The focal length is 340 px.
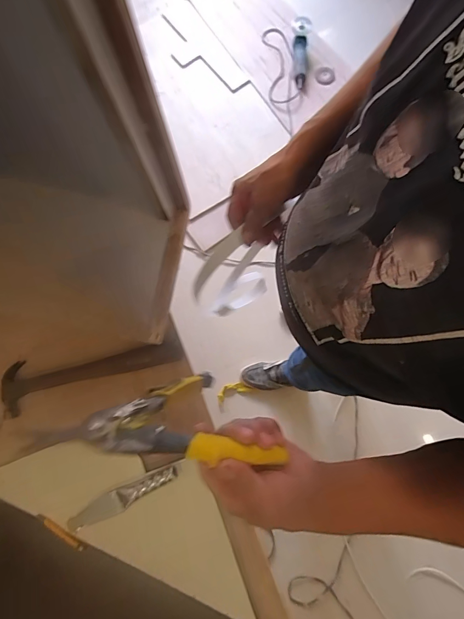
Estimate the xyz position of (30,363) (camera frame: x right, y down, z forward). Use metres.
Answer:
(-0.373, 0.099, 0.638)

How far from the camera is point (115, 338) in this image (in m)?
0.629

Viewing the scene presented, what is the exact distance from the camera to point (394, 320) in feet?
0.834

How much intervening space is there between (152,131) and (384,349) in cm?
37.4

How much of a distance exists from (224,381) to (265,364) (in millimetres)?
174

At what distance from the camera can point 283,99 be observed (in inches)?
63.34

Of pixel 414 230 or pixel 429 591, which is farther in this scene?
pixel 429 591

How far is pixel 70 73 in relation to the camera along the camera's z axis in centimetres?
33.6

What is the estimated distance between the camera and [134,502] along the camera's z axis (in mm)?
557

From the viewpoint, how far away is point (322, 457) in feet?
3.929

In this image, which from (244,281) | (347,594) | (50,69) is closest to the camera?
(50,69)

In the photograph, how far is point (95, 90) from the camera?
358 millimetres

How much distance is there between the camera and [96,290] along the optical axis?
0.574 meters

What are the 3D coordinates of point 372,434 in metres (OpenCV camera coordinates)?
(0.500, 0.447, 1.226)

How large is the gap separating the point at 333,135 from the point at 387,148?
0.528ft

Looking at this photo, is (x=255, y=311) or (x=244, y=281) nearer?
(x=244, y=281)

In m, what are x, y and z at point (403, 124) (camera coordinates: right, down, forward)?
(0.122, -0.131, 0.244)

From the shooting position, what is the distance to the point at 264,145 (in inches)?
69.30

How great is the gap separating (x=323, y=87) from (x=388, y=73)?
1.669m

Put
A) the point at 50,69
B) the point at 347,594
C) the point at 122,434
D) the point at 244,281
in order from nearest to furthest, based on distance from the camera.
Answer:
the point at 122,434
the point at 50,69
the point at 244,281
the point at 347,594

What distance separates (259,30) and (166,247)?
1.861 metres

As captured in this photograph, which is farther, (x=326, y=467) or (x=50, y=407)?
(x=50, y=407)

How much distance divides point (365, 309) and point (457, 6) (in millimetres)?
199
